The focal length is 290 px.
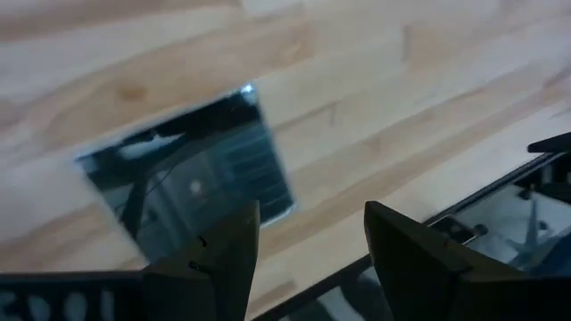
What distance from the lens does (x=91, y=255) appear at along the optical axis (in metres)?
0.230

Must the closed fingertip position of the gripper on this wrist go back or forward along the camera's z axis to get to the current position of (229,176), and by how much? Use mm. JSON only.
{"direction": "forward", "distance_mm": 140}

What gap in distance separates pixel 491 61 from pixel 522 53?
0.049m

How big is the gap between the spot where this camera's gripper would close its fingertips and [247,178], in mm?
154

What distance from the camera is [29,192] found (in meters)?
0.202

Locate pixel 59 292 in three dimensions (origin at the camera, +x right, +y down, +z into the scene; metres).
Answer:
(-0.028, 0.016, 0.035)

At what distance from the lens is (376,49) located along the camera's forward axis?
0.264 meters

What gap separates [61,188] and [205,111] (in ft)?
0.388

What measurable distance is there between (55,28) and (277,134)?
0.168 m

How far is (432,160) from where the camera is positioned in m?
0.330

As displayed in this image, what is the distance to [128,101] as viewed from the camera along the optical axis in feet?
0.679

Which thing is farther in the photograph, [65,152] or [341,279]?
[341,279]

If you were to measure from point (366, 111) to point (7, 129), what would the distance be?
277 millimetres

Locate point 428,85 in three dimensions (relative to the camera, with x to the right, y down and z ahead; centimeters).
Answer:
(14.5, -8.1, 29.7)

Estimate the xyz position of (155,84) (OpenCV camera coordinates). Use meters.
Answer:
(-0.097, -0.058, 0.210)

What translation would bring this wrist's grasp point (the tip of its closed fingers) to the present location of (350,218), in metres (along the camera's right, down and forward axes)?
(0.057, 0.041, 0.203)

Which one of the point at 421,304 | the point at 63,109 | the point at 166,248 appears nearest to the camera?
the point at 421,304

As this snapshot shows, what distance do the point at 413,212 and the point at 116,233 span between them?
0.310 meters

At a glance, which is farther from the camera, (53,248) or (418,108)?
(418,108)

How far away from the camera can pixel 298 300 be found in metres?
0.322

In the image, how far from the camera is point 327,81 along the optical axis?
10.10 inches

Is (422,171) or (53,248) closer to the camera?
(53,248)

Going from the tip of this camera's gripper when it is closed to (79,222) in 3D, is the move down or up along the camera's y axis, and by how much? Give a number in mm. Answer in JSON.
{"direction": "down", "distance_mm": 26}

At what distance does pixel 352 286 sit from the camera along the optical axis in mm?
346

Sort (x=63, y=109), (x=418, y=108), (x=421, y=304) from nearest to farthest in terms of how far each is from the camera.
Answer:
1. (x=421, y=304)
2. (x=63, y=109)
3. (x=418, y=108)

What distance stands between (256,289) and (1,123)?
0.245 m

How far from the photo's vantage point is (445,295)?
0.061 meters
